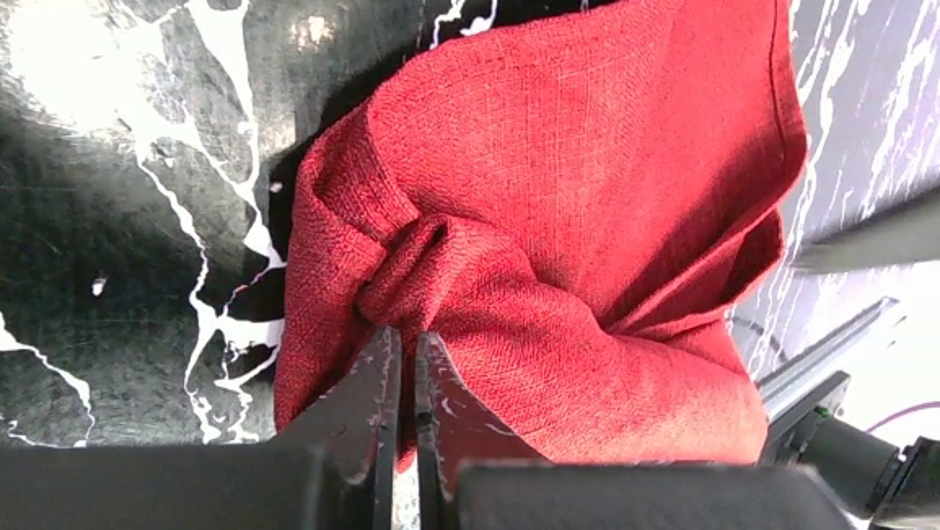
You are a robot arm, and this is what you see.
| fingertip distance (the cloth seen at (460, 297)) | 0.7 in |
